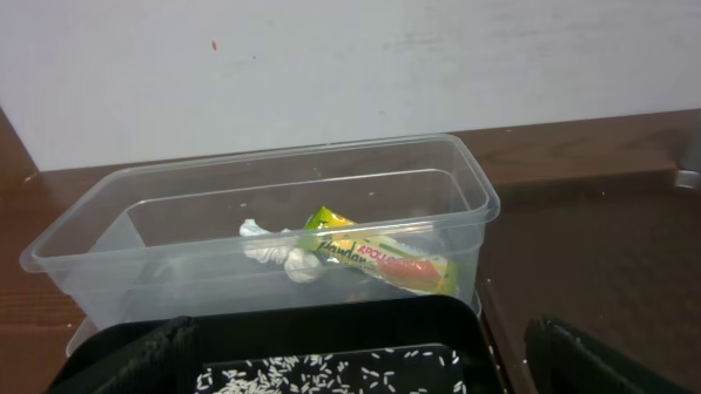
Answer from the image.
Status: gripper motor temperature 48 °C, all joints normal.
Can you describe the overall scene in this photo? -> A clear plastic container holding a colourful snack wrapper and a crumpled white item sits on a dark brown surface against a pale wall. In front of it is a black tray with white, rice-like grains scattered in it. Dark gripper parts show at the lower edge of the view.
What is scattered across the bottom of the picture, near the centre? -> White, rice-like grains
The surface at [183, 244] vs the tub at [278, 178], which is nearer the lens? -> the surface at [183, 244]
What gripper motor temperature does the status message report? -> 48 °C
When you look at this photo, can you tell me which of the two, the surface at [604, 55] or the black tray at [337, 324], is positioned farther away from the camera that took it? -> the surface at [604, 55]
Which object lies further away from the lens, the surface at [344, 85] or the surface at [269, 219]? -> the surface at [344, 85]
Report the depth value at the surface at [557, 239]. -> 36.0 cm
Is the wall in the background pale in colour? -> Yes, the wall is a pale, whitish colour.
